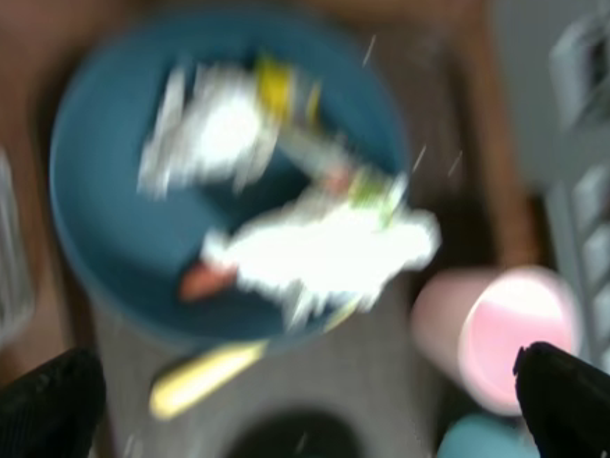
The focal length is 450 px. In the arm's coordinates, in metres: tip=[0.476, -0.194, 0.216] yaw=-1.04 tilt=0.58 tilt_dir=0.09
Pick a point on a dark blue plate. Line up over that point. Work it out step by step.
Dark blue plate: at (131, 235)
Where the gripper would land: (221, 279)
Offset right in the picture ≈ -0.056 m
Offset up in the picture ≈ 0.027 m
Picture right, in the arm's axes = (cos(yaw), sin(yaw)) = (cos(-1.04), sin(-1.04)) = (0.506, -0.862)
Picture up, in the arm's axes = (-sin(yaw), cos(yaw)) = (0.862, 0.506)
Move = offset right × picture right + offset up × picture up = -0.056 × (0.506, -0.862) + 0.027 × (0.862, 0.506) = (-0.005, 0.062) m
Goal = tip + move = (0.476, -0.194) + (-0.005, 0.062) = (0.471, -0.132) m
Distance to move = √((-0.005)² + 0.062²) = 0.062 m
Lined up already (within 0.02 m)? 0.062 ≥ 0.02, so no
